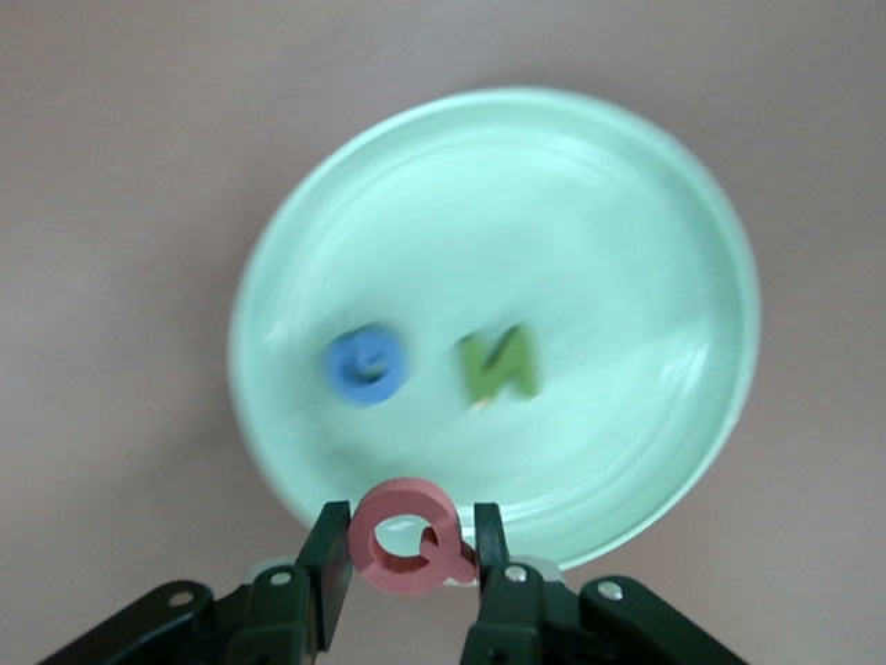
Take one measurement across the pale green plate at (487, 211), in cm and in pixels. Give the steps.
True span ≈ 19.5 cm
Edges: (244, 274), (753, 362)
Span in the image = √((753 - 244)² + (362 - 274)²) = 517 px
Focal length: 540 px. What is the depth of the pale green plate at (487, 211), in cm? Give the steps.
Depth = focal length · true span / span in the image = 540 · 19.5 / 517 = 20.4 cm
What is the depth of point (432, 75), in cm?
19.2
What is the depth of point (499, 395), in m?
0.23
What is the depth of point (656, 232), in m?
0.21
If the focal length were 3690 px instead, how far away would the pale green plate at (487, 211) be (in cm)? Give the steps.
Depth = focal length · true span / span in the image = 3690 · 19.5 / 517 = 139.2 cm
